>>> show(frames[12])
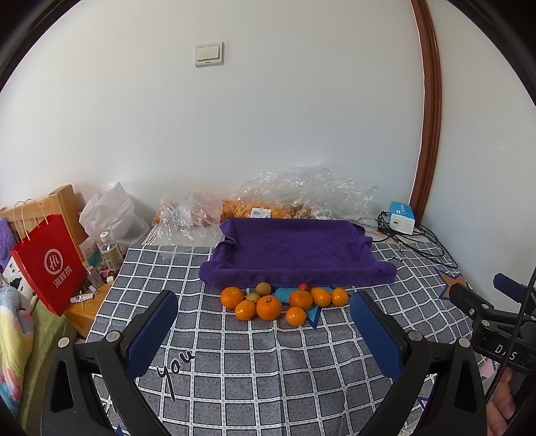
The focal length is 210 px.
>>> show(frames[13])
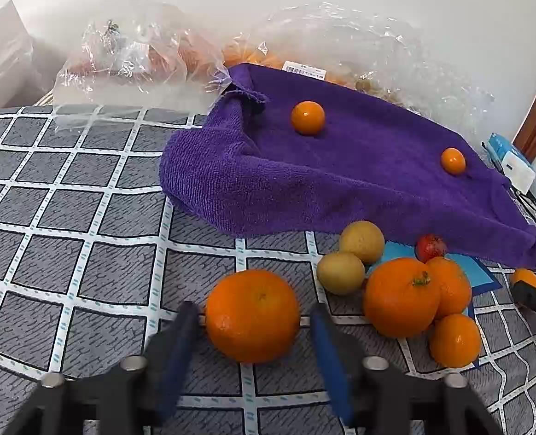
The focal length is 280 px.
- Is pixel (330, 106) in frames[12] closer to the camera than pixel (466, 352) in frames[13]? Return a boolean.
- false
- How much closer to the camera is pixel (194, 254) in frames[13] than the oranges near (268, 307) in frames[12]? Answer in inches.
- 6.5in
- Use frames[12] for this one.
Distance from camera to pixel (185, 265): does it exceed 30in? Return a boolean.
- false
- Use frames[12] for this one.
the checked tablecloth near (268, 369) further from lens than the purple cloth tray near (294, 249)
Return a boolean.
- false
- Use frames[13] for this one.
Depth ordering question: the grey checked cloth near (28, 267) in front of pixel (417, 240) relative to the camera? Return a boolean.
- true
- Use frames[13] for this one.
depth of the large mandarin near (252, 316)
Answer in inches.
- about 3.8in
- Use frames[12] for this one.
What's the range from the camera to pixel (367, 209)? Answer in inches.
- about 24.1in
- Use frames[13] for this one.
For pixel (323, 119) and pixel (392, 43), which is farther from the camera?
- pixel (392, 43)
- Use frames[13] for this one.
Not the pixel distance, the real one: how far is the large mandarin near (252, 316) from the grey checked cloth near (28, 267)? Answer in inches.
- about 4.7in
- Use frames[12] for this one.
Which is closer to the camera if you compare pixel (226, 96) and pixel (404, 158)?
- pixel (226, 96)
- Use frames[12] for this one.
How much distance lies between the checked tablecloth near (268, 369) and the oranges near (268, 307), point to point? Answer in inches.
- about 3.9in
